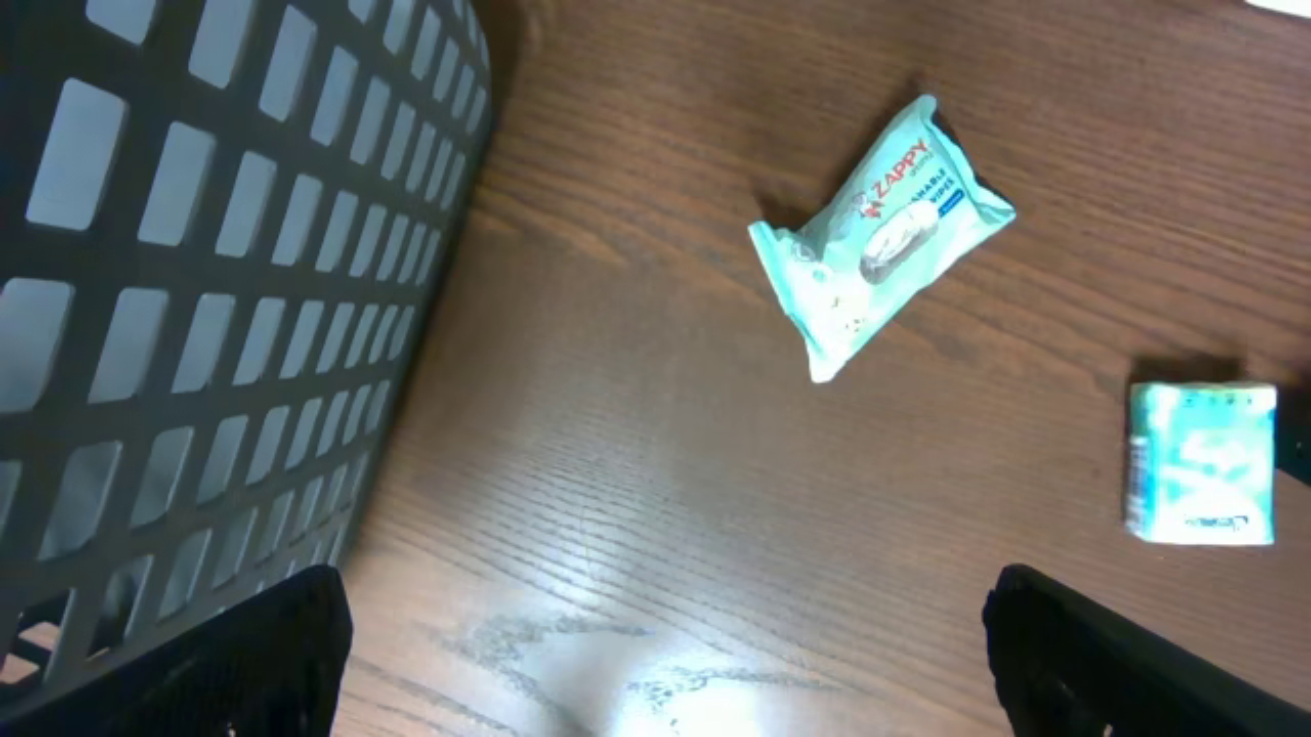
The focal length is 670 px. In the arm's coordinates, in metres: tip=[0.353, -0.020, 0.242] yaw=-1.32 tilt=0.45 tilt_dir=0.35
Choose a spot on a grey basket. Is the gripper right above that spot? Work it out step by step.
Grey basket: pixel (242, 136)
Where the gripper would land: (683, 432)
Offset right in the picture: about -0.103 m
Offset up in the picture: about 0.088 m
Picture right, in the arm's axes = (cos(yaw), sin(yaw)) = (cos(-1.32), sin(-1.32)) = (0.248, -0.969)
Picture up, in the arm's axes = (-sin(yaw), cos(yaw)) = (0.969, 0.248)
Move = offset right * picture right + offset up * picture up = -0.103 * (0.248, -0.969) + 0.088 * (0.969, 0.248) = (0.060, 0.122) m
New position = tip + move = (0.353, -0.020) + (0.060, 0.122) = (0.413, 0.102) m
Length of the move = sqrt(0.060^2 + 0.122^2) = 0.136 m
Lined up (within 0.02 m)? 0.136 >= 0.02, so no
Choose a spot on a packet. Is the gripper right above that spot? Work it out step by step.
Packet: pixel (912, 213)
Where the gripper would land: (683, 432)
Offset right in the picture: about 0.102 m
Offset up in the picture: about 0.104 m
Picture right, in the arm's axes = (cos(yaw), sin(yaw)) = (cos(-1.32), sin(-1.32)) = (0.248, -0.969)
Picture up, in the arm's axes = (-sin(yaw), cos(yaw)) = (0.969, 0.248)
Move = offset right * picture right + offset up * picture up = 0.102 * (0.248, -0.969) + 0.104 * (0.969, 0.248) = (0.126, -0.073) m
New position = tip + move = (0.353, -0.020) + (0.126, -0.073) = (0.479, -0.093) m
Length of the move = sqrt(0.126^2 + (-0.073)^2) = 0.146 m
Lined up (within 0.02 m)? 0.146 >= 0.02, so no
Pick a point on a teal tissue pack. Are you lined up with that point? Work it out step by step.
Teal tissue pack: pixel (1199, 500)
Where the gripper would land: (683, 432)
Offset right in the picture: about 0.238 m
Offset up in the picture: about -0.025 m
Picture right, in the arm's axes = (cos(yaw), sin(yaw)) = (cos(-1.32), sin(-1.32)) = (0.248, -0.969)
Picture up, in the arm's axes = (-sin(yaw), cos(yaw)) = (0.969, 0.248)
Move = offset right * picture right + offset up * picture up = 0.238 * (0.248, -0.969) + (-0.025) * (0.969, 0.248) = (0.035, -0.237) m
New position = tip + move = (0.353, -0.020) + (0.035, -0.237) = (0.388, -0.257) m
Length of the move = sqrt(0.035^2 + (-0.237)^2) = 0.240 m
Lined up (within 0.02 m)? 0.240 >= 0.02, so no
